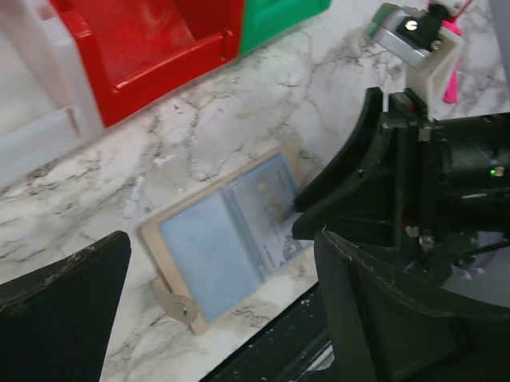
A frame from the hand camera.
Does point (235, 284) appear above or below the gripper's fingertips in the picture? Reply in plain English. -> Point (235, 284) appears below the gripper's fingertips in the picture.
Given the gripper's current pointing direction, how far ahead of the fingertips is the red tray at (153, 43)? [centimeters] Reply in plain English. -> The fingertips would draw level with the red tray at (153, 43) after a forward move of 17.8cm.
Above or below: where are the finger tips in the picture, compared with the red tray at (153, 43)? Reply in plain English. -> The finger tips appear below the red tray at (153, 43) in the picture.
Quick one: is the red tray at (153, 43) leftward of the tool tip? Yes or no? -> Yes.
